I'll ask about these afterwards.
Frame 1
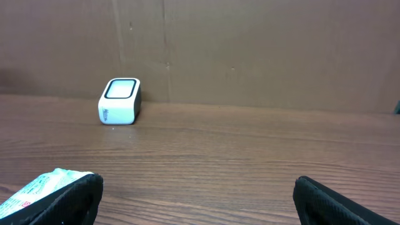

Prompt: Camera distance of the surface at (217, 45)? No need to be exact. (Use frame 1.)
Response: about 22 inches

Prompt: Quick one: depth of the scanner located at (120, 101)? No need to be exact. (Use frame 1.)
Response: about 19 inches

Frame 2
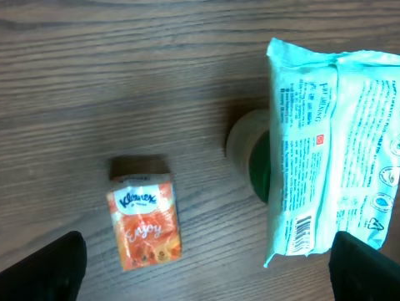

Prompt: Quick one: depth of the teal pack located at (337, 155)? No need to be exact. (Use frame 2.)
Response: about 5 inches

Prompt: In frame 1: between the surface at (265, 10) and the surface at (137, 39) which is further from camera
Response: the surface at (137, 39)

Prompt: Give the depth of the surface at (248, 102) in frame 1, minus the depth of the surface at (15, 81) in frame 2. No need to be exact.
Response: 16 inches

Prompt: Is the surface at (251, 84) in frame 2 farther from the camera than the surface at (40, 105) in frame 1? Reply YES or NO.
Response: NO

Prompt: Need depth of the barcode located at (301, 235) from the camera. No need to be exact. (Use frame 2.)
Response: about 6 inches

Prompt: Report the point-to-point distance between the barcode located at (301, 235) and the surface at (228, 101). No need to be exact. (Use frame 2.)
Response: about 5 inches

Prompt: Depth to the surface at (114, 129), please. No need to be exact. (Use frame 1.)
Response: about 19 inches

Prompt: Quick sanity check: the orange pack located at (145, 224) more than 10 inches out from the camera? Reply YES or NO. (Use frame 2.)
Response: NO

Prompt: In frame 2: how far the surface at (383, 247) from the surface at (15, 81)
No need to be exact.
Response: about 16 inches

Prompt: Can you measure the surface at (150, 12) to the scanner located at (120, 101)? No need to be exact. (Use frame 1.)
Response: about 10 inches

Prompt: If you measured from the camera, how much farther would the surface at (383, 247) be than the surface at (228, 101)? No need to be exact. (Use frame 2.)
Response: about 3 inches

